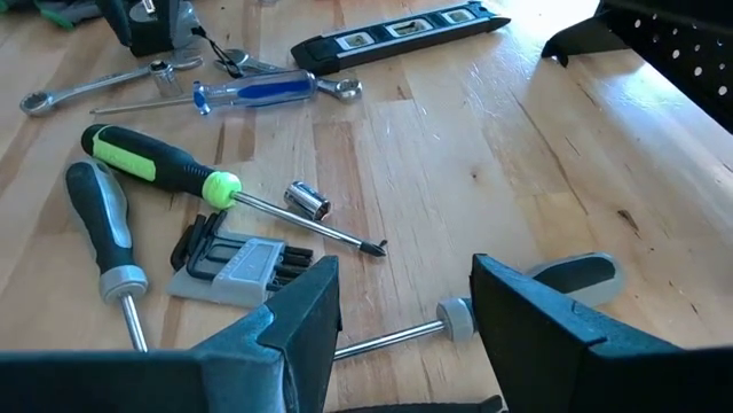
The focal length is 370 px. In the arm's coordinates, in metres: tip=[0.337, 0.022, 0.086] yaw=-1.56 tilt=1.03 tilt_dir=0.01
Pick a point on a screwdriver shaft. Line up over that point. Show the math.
Screwdriver shaft: pixel (384, 337)
Going straight down, the gripper lands at: (391, 364)
Gap right in the image ≈ -0.004 m
Gap up in the image ≈ 0.012 m
Image right, in the arm's axes = (cos(yaw), sin(yaw)) = (cos(-1.56), sin(-1.56)) = (0.011, -1.000)
Image up, in the arm's axes = (-sin(yaw), cos(yaw)) = (1.000, 0.011)
Move = gap right × image right + gap up × image up = -0.004 × (0.011, -1.000) + 0.012 × (1.000, 0.011) = (0.012, 0.004) m
Target = tip + move = (0.337, 0.022) + (0.012, 0.004) = (0.349, 0.026) m
Length of the move = √(0.012² + 0.004²) = 0.013 m
Lined up before the move (within 0.02 m)? 0.013 < 0.02, so yes
